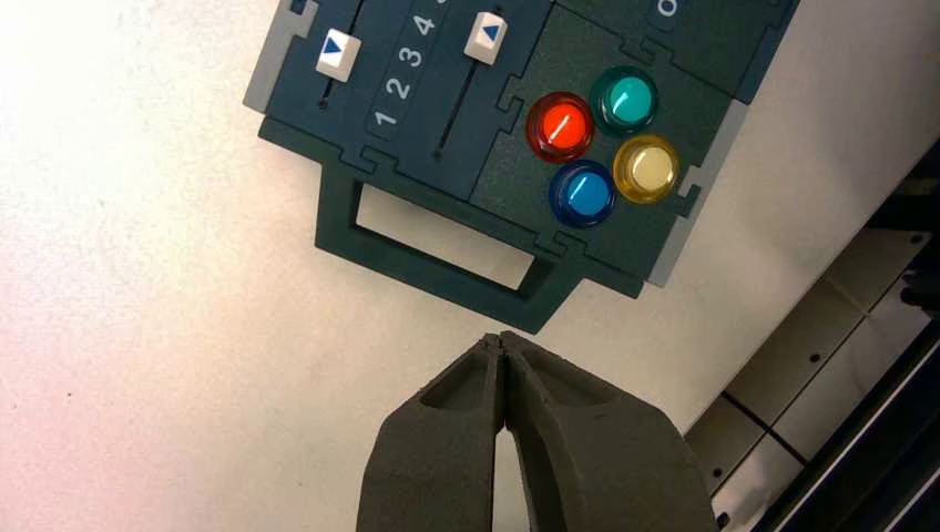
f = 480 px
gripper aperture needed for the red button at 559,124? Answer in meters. The red button at 559,124: about 0.032 m.
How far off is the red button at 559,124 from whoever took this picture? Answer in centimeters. Depth: 22.5 cm.
